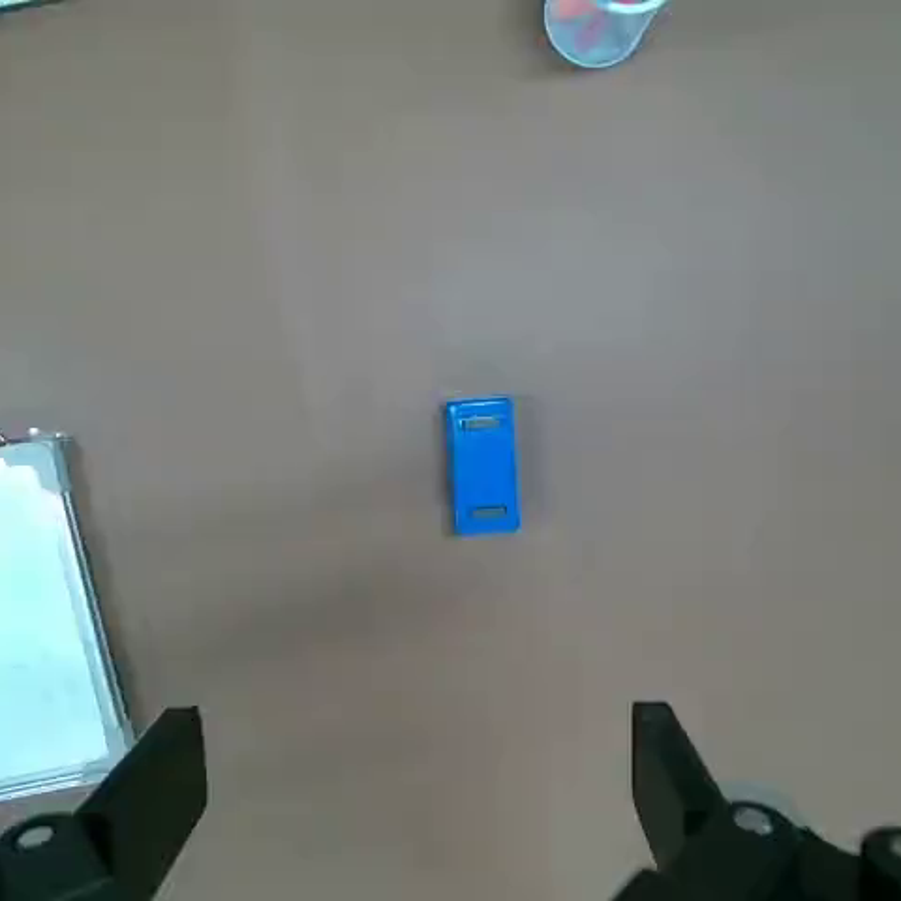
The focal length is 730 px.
**Question:** How far must you still advance to be level with the bright blue rectangular eraser? (Unit: cm) Number only.
**Answer:** 41.7

**Question:** Which way should I jog the tool to line it up with the bright blue rectangular eraser, left or right?
**Answer:** right

**Question:** how far up or down should you move the gripper, in its own frame, to line up on the bright blue rectangular eraser? (Unit: cm) Number only. Positive means down.
**Answer:** -2.3

